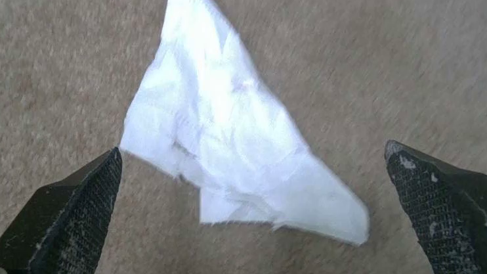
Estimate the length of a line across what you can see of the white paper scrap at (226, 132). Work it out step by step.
Real span ≈ 6.9 cm
Edges: (169, 175), (275, 97)
Apparent span = √((275 - 169)² + (175 - 97)²) = 132 px
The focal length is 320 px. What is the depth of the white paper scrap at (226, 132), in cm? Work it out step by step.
Depth = focal length · real span / apparent span = 320 · 6.9 / 132 = 16.7 cm
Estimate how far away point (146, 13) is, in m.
0.21
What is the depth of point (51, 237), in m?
0.08
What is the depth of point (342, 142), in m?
0.19
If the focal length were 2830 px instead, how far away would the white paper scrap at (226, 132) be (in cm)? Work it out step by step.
Depth = focal length · real span / apparent span = 2830 · 6.9 / 132 = 147.9 cm
